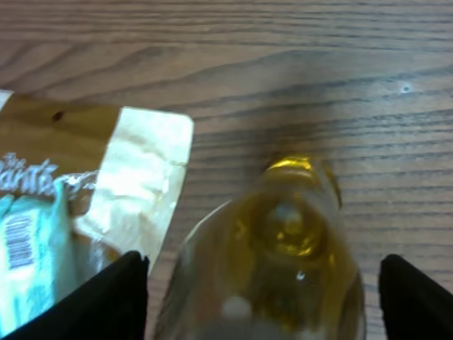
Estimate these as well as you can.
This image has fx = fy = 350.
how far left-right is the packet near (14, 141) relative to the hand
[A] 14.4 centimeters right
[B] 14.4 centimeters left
[B]
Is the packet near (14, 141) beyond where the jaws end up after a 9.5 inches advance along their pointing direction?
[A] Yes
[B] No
[B]
